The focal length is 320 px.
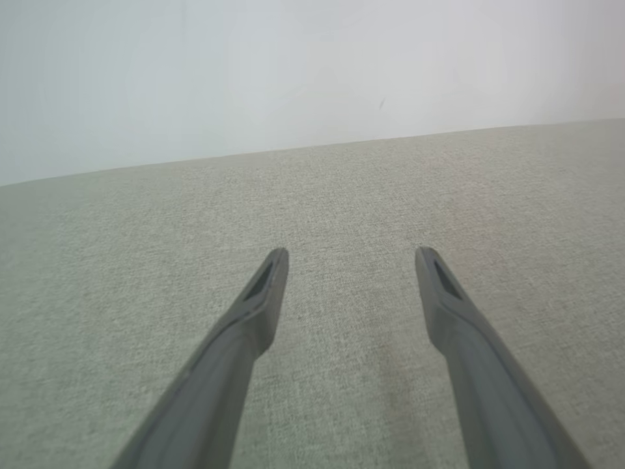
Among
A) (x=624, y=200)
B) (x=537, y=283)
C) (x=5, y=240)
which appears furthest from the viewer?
(x=5, y=240)

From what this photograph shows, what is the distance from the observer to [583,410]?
11.4 cm

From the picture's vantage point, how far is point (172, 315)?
0.560ft

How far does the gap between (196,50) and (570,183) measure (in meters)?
0.486

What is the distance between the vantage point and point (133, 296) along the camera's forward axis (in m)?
0.184

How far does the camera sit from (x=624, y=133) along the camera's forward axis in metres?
0.338

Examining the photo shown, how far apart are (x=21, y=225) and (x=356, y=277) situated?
272mm

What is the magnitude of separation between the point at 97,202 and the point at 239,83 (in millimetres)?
294

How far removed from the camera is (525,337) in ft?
0.462

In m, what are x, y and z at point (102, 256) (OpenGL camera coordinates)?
(-0.136, -0.015, -0.216)

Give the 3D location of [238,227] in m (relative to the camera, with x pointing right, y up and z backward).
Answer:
(-0.051, 0.005, -0.227)

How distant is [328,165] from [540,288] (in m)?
0.203

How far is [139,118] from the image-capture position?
1.628 ft

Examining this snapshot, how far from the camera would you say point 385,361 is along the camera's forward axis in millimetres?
139

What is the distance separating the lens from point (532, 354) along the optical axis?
13.4 centimetres

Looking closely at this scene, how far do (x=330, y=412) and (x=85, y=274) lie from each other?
0.172 m

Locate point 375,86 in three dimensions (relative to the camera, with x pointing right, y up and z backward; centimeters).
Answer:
(10.4, 24.2, -51.3)

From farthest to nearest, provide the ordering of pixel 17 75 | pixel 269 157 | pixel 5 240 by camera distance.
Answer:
pixel 17 75, pixel 269 157, pixel 5 240

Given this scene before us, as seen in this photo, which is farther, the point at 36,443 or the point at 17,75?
the point at 17,75

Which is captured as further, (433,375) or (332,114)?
(332,114)

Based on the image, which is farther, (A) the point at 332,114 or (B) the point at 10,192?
(A) the point at 332,114

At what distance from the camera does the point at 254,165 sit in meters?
0.322

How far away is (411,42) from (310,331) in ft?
1.654
